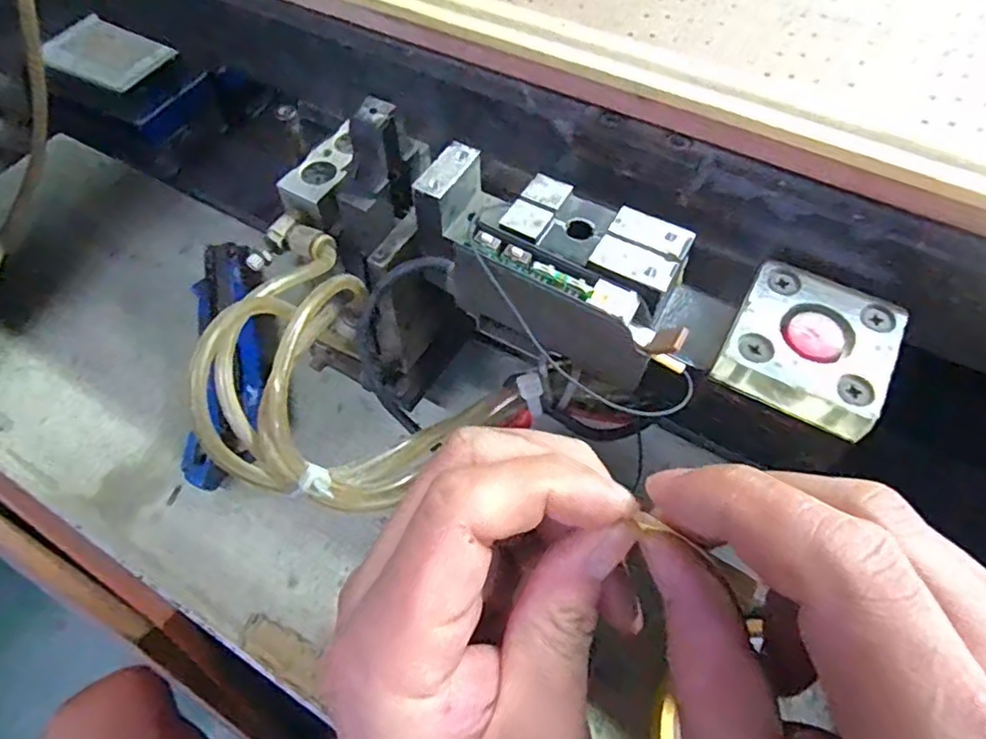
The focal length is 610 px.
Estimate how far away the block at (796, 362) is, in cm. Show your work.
Edge pixels: (736, 313), (891, 382)
Physical size ≈ 4.8 cm
Size in the image = √((891 - 736)² + (382 - 313)²) = 170 px
Distance = focal length · physical size / size in the image = 610 · 4.8 / 170 = 17.2 cm
